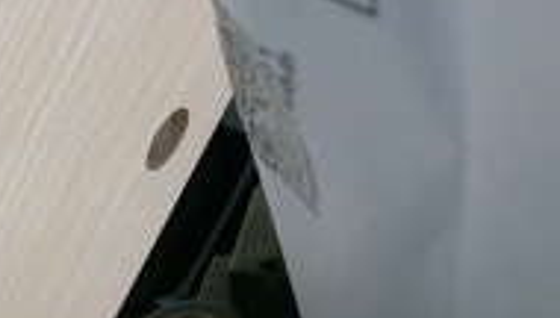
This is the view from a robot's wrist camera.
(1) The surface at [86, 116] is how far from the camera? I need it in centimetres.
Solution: 33.7 cm, roughly.
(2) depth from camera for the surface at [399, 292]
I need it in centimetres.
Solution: Somewhere near 6.4 cm.
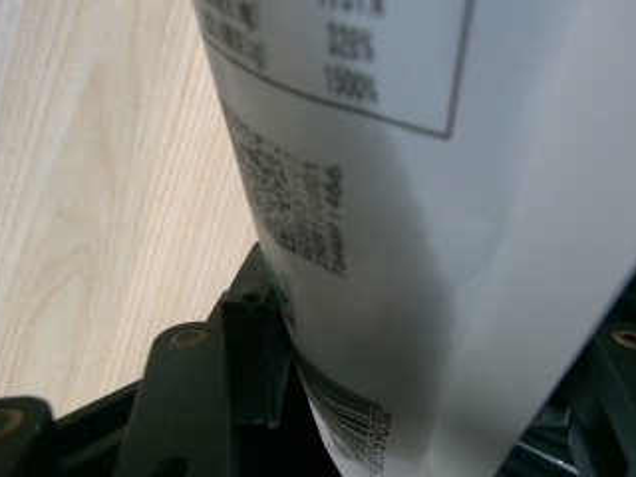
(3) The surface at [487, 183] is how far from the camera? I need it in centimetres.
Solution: 4.6 cm, roughly.
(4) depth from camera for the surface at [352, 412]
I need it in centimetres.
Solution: Somewhere near 8.1 cm.
